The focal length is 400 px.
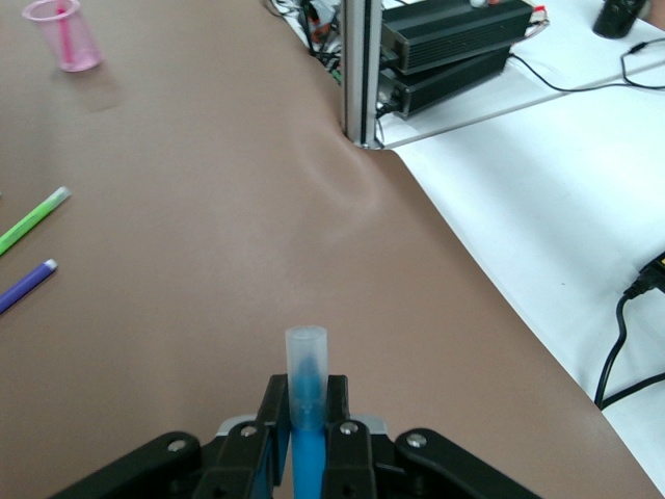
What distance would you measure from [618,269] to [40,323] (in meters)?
0.691

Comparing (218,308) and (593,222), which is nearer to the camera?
(218,308)

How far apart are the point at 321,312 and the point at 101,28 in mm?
859

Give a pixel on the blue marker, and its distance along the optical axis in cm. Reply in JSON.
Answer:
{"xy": [307, 379], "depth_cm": 14.4}

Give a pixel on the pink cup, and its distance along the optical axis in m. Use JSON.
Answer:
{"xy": [64, 34], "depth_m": 0.722}

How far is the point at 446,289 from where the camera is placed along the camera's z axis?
1.542 ft

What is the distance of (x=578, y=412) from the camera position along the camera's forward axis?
1.266 ft

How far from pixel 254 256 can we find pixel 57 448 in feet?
0.902

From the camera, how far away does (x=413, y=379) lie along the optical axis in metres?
0.410

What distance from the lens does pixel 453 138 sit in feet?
2.111

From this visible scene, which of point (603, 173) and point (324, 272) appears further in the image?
point (603, 173)

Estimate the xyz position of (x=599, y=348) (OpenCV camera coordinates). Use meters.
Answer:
(0.285, 0.105, 0.430)

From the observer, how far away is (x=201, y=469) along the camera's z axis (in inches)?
4.24

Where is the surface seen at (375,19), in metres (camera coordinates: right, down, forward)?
(0.049, -0.282, 0.485)

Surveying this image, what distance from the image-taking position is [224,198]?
22.28 inches

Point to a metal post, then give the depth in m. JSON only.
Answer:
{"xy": [358, 73], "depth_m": 0.535}

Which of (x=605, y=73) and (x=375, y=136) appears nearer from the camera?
(x=375, y=136)

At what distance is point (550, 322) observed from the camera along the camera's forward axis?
451mm

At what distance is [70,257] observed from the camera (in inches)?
20.21

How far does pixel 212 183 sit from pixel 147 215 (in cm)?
10.0
